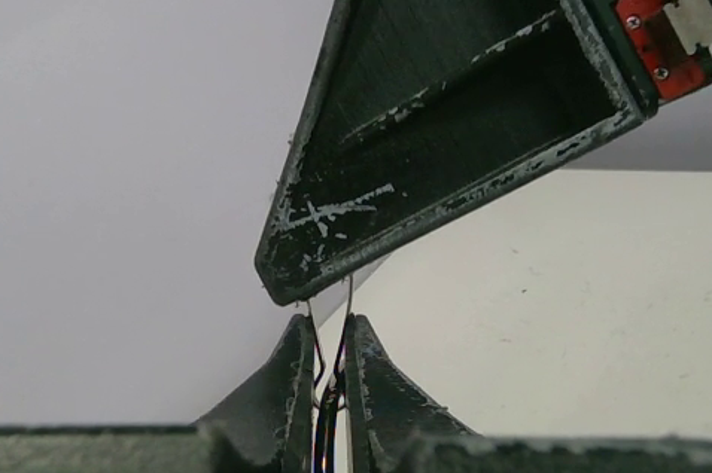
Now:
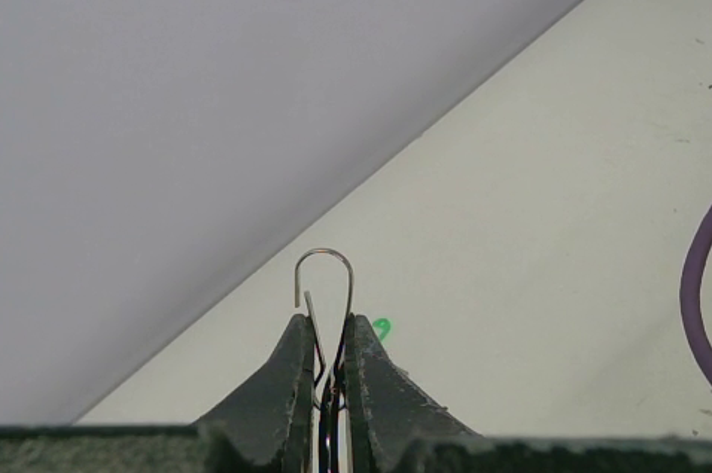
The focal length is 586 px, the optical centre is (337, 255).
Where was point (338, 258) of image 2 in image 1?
hidden
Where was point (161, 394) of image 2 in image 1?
out of view
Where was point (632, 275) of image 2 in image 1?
hidden
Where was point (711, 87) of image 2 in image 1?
[526, 290]
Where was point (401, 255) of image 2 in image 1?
hidden
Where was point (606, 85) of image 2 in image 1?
[451, 290]
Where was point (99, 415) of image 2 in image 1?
out of view
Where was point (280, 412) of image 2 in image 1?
on the gripper
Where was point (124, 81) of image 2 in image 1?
[22, 328]
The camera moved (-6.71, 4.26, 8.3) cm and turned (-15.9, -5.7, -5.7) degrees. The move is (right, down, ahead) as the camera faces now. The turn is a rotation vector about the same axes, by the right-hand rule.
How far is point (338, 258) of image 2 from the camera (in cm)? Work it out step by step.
In image 1: hidden, so can't triangulate
Depth ≈ 64.9 cm
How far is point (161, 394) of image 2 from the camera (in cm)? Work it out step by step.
In image 1: out of view, so can't triangulate
Depth ≈ 65.7 cm
